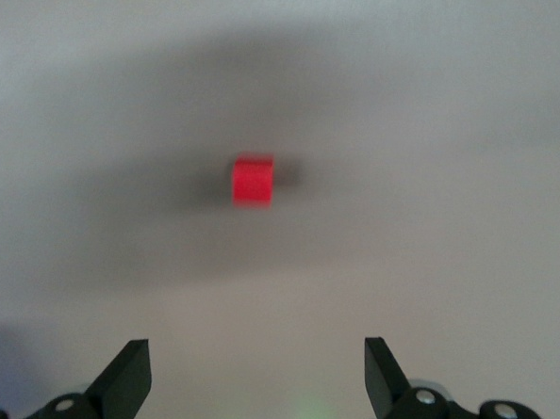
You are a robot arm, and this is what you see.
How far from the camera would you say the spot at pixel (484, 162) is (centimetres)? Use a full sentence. The depth of the spot at pixel (484, 162) is 34.5 cm.
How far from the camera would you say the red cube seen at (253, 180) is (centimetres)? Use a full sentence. The depth of the red cube seen at (253, 180) is 32.5 cm.
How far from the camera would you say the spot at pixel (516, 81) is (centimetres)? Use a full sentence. The depth of the spot at pixel (516, 81) is 31.0 cm.
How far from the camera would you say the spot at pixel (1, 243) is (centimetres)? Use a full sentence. The depth of the spot at pixel (1, 243) is 41.2 cm.
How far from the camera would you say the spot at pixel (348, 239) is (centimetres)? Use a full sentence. The depth of the spot at pixel (348, 239) is 39.3 cm.
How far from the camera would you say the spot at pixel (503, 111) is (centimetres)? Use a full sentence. The depth of the spot at pixel (503, 111) is 32.2 cm.
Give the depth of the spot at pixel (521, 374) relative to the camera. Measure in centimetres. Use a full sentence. The distance between the lens and the spot at pixel (521, 374) is 48.4 cm.
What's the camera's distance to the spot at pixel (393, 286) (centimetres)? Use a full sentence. Looking through the camera, the spot at pixel (393, 286) is about 42.2 cm away.
